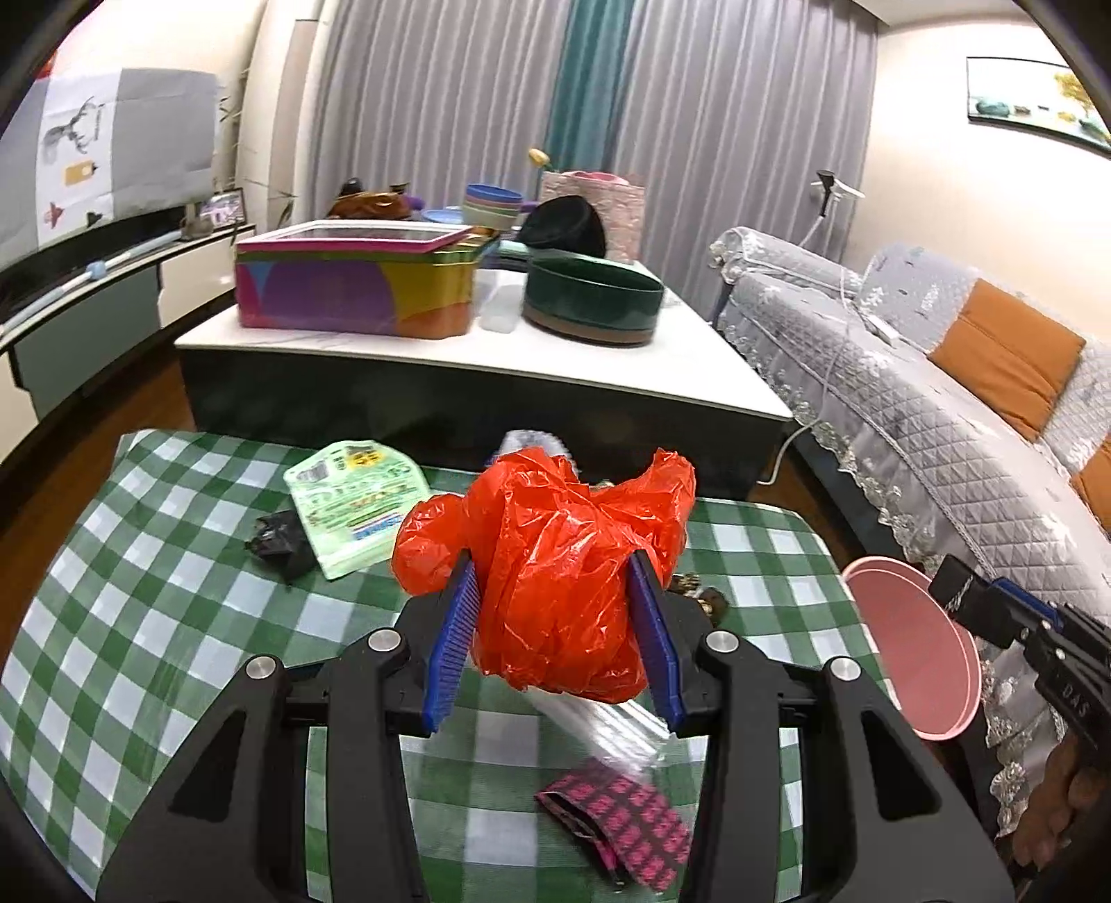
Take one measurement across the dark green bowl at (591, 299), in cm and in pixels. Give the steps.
Physical size ≈ 13.0 cm
Edges: (526, 284), (658, 313)
Size in pixels = √((658 - 526)² + (313 - 284)²) = 135 px
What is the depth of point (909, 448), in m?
0.636
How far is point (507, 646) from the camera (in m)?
0.099
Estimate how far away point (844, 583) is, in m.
0.312
